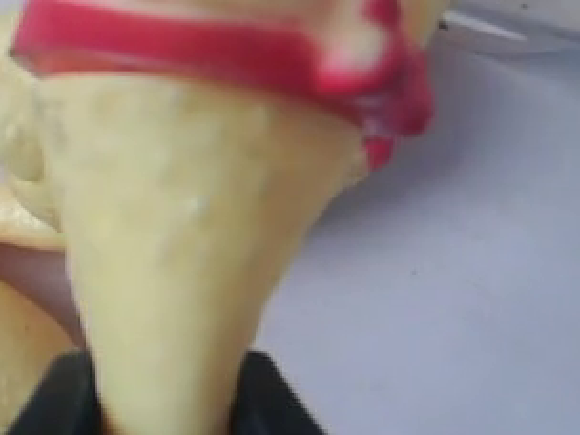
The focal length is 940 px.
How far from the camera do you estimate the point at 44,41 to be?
89mm

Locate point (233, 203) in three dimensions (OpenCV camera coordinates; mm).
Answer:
(-6, -1, 93)

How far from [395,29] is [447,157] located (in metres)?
0.236

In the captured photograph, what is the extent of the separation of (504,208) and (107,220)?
25.3 cm

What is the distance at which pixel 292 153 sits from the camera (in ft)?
0.314

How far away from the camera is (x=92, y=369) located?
0.107 meters

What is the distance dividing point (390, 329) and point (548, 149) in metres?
0.080

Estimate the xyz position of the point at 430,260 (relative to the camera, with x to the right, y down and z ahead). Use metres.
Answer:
(0.047, 0.014, 0.333)

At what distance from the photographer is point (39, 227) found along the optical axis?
0.312 m

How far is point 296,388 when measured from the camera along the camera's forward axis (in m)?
0.338

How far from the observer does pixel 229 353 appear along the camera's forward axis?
0.323 ft

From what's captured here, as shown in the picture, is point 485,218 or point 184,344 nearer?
point 184,344

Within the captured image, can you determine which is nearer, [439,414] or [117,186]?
[117,186]

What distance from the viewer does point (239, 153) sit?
0.092 meters

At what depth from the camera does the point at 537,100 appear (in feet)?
1.074

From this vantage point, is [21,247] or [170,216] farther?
[21,247]

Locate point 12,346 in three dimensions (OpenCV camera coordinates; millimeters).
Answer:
(-86, 40, 285)

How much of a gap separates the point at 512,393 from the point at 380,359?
1.74 inches

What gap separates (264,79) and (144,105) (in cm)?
1.2

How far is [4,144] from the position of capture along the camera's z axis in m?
0.259
